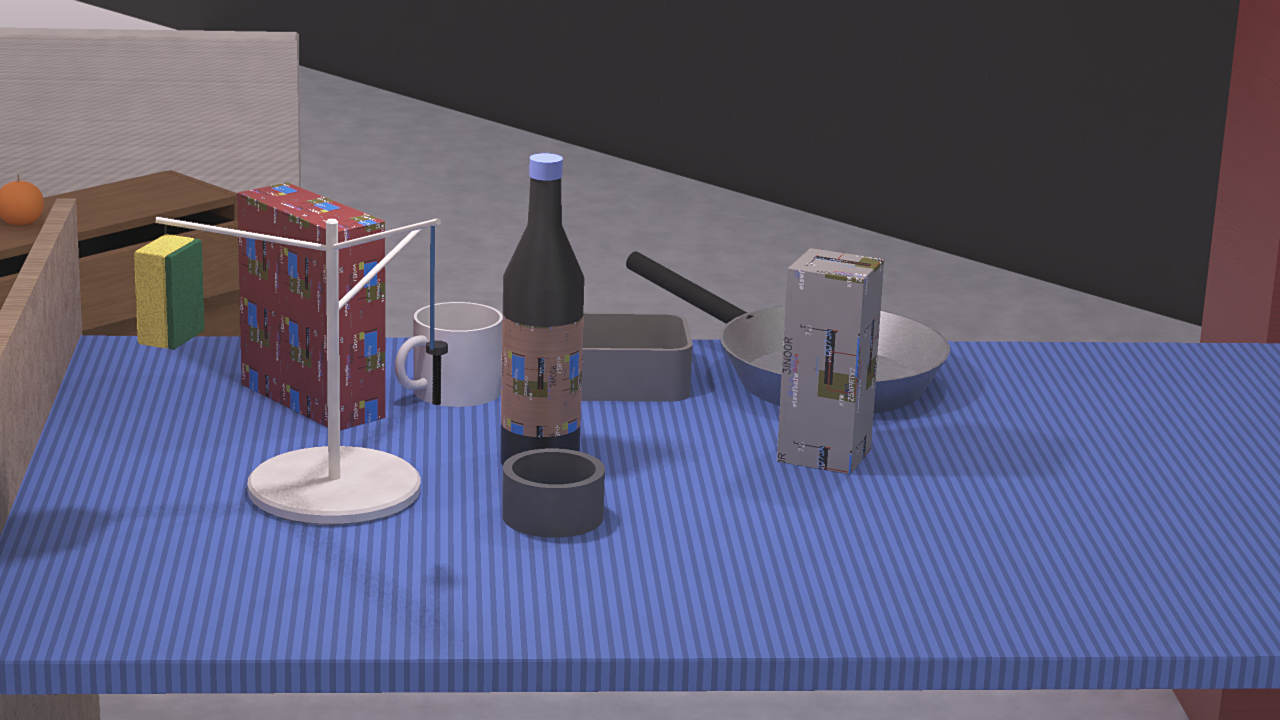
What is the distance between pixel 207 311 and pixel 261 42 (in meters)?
0.967

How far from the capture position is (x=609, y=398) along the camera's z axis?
256.2 centimetres

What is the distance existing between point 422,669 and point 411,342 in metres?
0.561

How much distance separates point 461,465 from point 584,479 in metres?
0.149

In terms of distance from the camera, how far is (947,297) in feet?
16.295

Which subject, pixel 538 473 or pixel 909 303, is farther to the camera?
pixel 909 303

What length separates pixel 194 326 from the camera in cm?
221.4

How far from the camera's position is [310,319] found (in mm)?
2450

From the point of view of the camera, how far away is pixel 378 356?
97.25 inches

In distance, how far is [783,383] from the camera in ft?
7.864

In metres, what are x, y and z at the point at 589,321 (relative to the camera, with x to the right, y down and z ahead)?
(-0.053, -0.041, 2.648)

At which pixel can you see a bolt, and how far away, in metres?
(437, 352), 2.150 metres

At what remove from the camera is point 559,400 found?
7.714 feet

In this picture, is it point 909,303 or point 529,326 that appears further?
point 909,303

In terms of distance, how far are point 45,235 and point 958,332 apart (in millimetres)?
2547

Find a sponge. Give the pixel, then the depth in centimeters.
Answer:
(169, 291), 216.6 centimeters

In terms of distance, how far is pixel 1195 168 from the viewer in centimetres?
477.9

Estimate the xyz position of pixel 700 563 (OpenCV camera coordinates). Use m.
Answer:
(0.053, 0.178, 2.203)

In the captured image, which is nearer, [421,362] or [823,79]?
[421,362]
